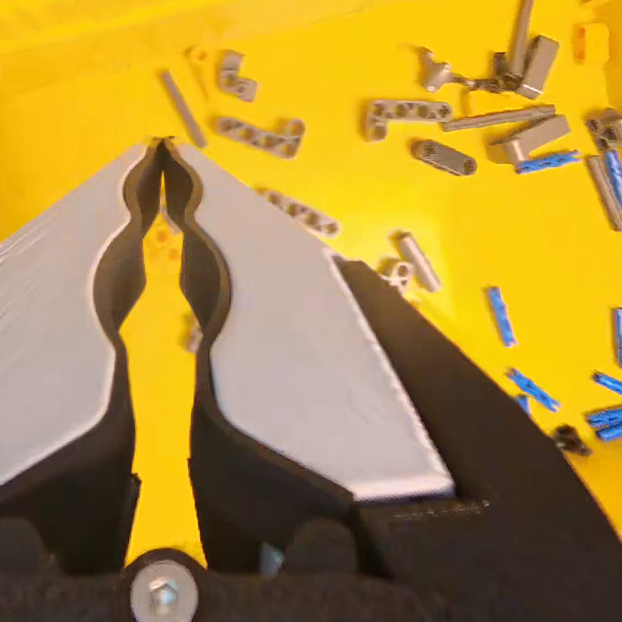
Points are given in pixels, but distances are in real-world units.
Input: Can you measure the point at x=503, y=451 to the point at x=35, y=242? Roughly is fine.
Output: 0.07m
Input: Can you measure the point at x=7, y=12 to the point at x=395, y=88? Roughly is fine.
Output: 0.15m
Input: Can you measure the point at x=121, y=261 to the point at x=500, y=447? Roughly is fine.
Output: 0.06m
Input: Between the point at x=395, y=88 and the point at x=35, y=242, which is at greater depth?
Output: The point at x=395, y=88
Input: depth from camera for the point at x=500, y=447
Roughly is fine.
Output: 0.08m
